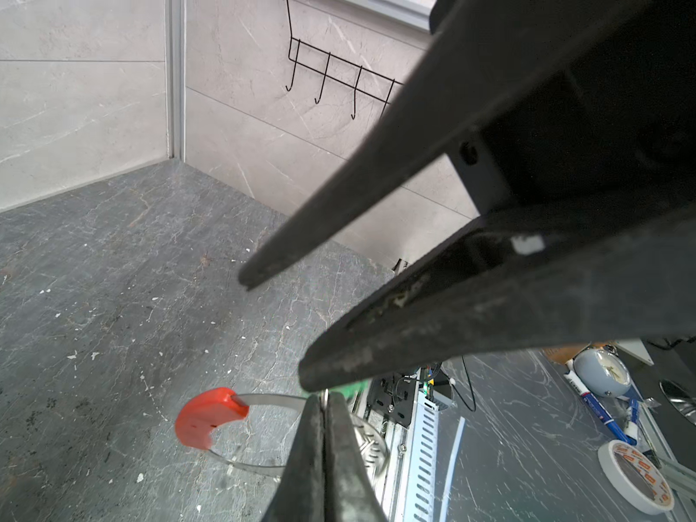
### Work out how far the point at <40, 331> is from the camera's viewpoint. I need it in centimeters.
It's about 37.3 cm away.

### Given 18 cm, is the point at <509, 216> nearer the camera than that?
yes

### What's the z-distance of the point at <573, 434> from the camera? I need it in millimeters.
Estimated at 569 mm.

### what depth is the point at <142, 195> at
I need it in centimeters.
The point at <142, 195> sits about 64.2 cm away.

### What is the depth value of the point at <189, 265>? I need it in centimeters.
Its depth is about 54.6 cm.

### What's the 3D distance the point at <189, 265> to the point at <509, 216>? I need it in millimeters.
They're about 579 mm apart.

